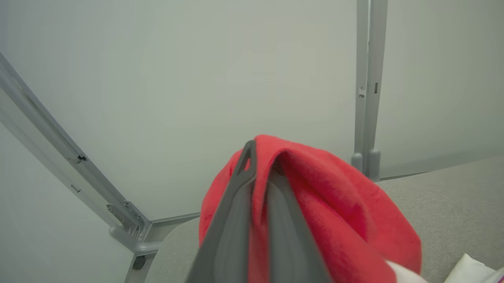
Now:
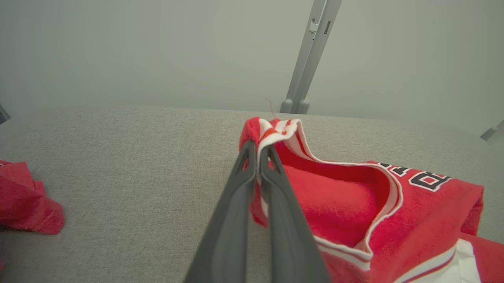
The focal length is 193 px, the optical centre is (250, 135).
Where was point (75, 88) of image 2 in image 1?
[184, 188]
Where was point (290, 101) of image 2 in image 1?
[360, 154]
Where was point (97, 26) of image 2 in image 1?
[195, 147]
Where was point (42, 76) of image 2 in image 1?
[163, 186]
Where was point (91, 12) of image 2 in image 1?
[190, 139]
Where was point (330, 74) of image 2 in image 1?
[393, 121]
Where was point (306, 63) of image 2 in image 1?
[365, 120]
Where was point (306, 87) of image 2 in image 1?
[372, 138]
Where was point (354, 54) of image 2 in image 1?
[412, 98]
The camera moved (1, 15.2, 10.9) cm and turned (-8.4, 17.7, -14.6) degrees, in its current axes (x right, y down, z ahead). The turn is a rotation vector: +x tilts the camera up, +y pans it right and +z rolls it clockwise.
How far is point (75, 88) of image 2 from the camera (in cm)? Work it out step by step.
In image 1: (184, 188)
Lens distortion: too large to triangulate
Depth by eye: about 57.6 cm
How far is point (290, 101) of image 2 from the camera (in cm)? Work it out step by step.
In image 1: (360, 154)
Lens distortion: small
Without the rotation = (360, 154) rotated by (8.4, -17.7, 14.6) degrees = (287, 142)
Shift in y = 142 - 101 = 41 px
Pixels from centre = 142 - 135 = 7 px
Depth = (focal length * move down - pixels from centre * move ahead) / shift = (193 * 15.2 - 7 * 10.9) / 41 = (2933.6 - 76.3) / 41 = 2857.3 / 41 = 69.7 cm
